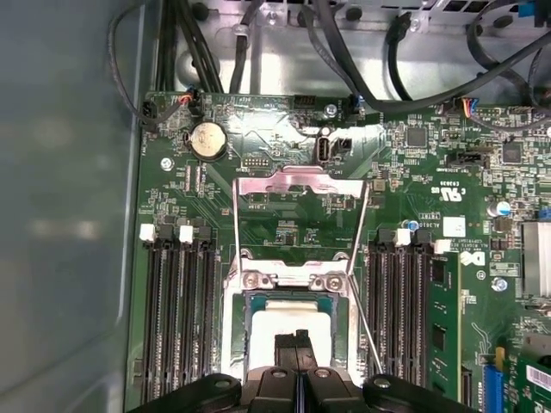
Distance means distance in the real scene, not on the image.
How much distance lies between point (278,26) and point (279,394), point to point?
0.213 meters
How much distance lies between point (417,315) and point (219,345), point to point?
0.111 meters
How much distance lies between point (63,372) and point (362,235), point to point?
0.157 meters
